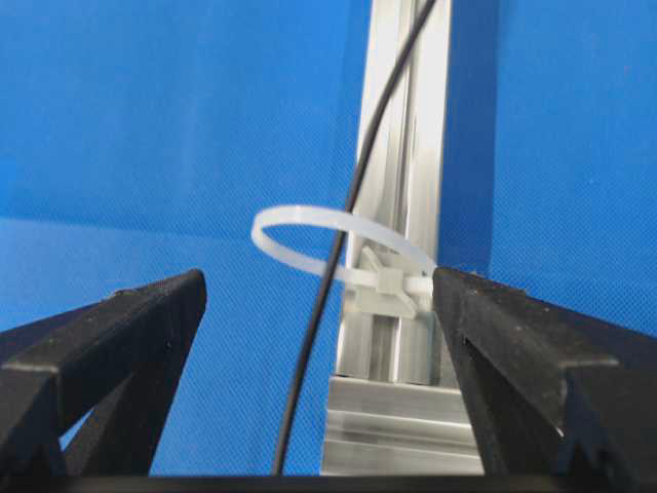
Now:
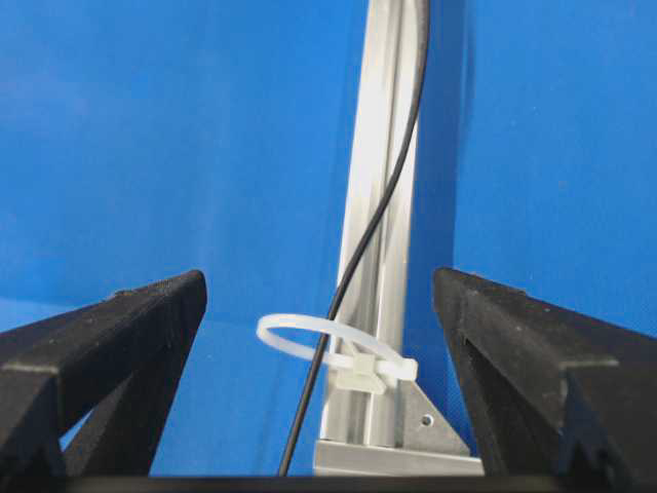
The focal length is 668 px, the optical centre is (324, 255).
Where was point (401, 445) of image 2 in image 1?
[438, 381]
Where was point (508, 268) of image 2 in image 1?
[565, 169]
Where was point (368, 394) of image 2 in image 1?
[394, 319]
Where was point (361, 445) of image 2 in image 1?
[387, 382]
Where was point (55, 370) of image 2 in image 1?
on the gripper
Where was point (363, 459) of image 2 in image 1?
[389, 400]
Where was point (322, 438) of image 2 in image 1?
[337, 372]
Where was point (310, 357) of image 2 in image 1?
[320, 273]
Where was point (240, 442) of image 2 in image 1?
[236, 381]
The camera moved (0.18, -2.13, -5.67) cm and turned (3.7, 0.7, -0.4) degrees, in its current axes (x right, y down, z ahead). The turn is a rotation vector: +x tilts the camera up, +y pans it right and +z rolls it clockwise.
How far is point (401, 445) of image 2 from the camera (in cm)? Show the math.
Same point in image 1: (438, 381)
Lens distortion: small
Without the rotation = (438, 381) rotated by (-3.7, -0.7, 0.4) degrees = (430, 427)
Shift in x = 430 - 401 = 29 px
Pixels from centre = 430 - 324 = 106 px
Depth = (focal length * move right - pixels from centre * move ahead) / shift = (668 * 0.18 - 106 * (-5.67)) / 29 = (120.24 - (-601.02)) / 29 = 721.26 / 29 = 24.9 cm
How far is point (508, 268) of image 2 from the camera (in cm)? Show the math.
Same point in image 1: (565, 169)
Lens distortion: small
Without the rotation = (565, 169) rotated by (-3.7, -0.7, 0.4) degrees = (555, 214)
Shift in y = 214 - 268 = -54 px
Pixels from centre = 214 - 255 = -41 px
Depth = (focal length * move down - pixels from centre * move ahead) / shift = (668 * (-2.13) - (-41) * (-5.67)) / (-54) = (-1422.84 - 232.47) / (-54) = -1655.31 / (-54) = 30.7 cm
